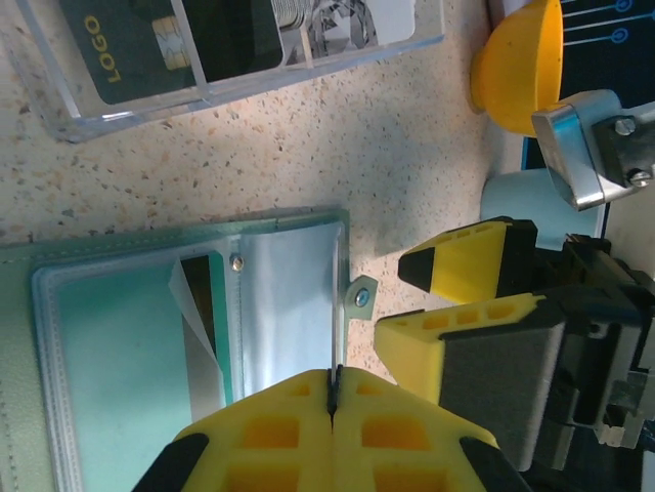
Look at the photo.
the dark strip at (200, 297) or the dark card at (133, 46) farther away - the dark strip
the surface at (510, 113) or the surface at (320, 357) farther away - the surface at (510, 113)
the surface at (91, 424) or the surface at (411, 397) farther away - the surface at (91, 424)
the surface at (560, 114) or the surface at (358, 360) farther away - the surface at (358, 360)
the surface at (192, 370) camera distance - 14 cm
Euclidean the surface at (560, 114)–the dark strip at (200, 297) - 15 cm
